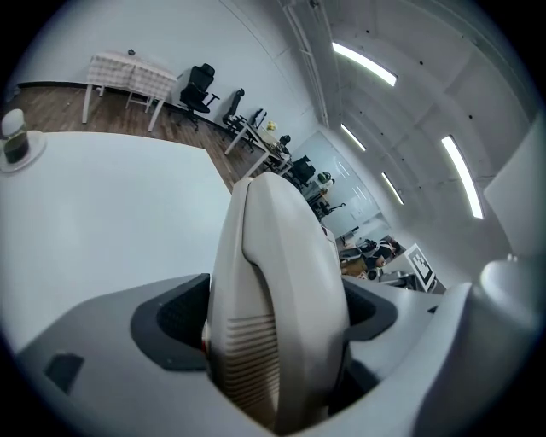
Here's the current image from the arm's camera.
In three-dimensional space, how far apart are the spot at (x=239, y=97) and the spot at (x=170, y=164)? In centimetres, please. 318.8 centimetres or so.
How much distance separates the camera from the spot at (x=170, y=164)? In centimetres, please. Around 34.9 centimetres.
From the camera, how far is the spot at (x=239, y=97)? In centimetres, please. 227.3 centimetres.
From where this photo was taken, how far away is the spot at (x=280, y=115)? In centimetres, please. The camera is 357.3 centimetres from the spot at (x=280, y=115).
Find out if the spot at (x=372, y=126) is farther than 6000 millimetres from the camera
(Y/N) N
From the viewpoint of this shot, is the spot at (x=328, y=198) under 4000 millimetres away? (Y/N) N
